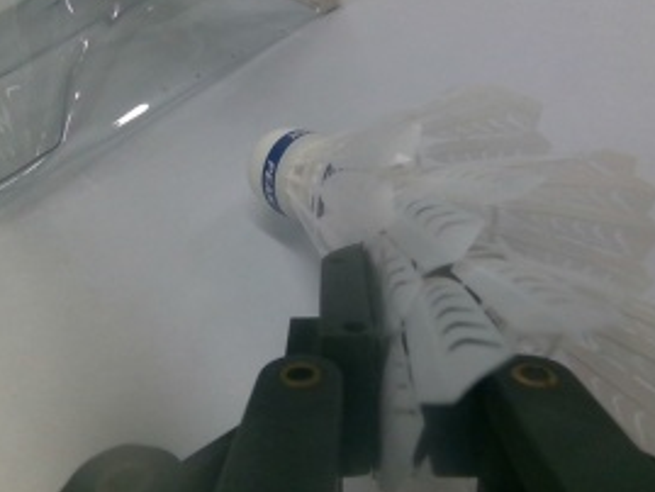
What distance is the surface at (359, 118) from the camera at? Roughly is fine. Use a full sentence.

The distance from the camera to the surface at (359, 118) is 0.19 m.

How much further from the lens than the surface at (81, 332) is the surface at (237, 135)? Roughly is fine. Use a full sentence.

The depth gap between the surface at (81, 332) and the farther surface at (237, 135) is 0.04 m.

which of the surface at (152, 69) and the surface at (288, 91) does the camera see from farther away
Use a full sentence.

Between the surface at (152, 69) and the surface at (288, 91), the greater distance from the camera belongs to the surface at (152, 69).

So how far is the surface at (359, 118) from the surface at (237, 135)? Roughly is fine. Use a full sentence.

The segment joining the surface at (359, 118) and the surface at (237, 135) has a length of 0.05 m.

